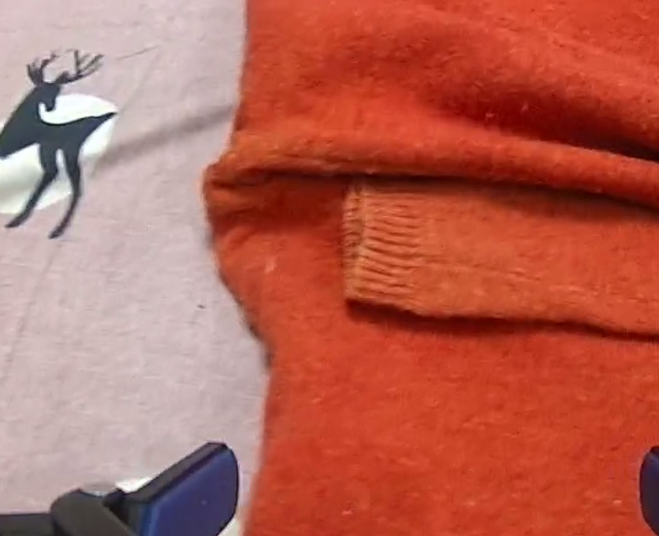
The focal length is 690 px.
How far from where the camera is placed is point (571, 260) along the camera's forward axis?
222 mm

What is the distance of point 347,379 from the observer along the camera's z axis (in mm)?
206

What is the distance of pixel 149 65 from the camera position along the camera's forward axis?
0.29 m

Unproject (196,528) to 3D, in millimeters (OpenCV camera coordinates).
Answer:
(-25, 46, 117)

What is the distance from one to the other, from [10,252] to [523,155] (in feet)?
0.64

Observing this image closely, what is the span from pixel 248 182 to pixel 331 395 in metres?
0.08

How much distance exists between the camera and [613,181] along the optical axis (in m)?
0.22

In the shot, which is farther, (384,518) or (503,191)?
(503,191)

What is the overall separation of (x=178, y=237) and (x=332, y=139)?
0.232 ft

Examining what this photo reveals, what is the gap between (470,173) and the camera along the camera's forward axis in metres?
0.23

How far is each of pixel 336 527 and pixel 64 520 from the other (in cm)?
10.6

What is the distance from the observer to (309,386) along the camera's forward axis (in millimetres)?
200

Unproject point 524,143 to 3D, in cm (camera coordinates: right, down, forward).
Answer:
(6.5, -4.3, 22.5)

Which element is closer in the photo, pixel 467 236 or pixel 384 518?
pixel 384 518

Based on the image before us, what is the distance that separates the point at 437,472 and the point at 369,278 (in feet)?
0.21

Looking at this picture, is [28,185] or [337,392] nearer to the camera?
[337,392]

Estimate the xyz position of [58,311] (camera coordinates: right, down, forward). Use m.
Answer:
(-0.100, 0.015, 0.238)

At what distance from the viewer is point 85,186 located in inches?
10.36

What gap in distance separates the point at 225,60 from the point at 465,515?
0.21 meters

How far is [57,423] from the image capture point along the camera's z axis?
218 mm

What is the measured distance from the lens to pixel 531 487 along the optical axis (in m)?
0.20
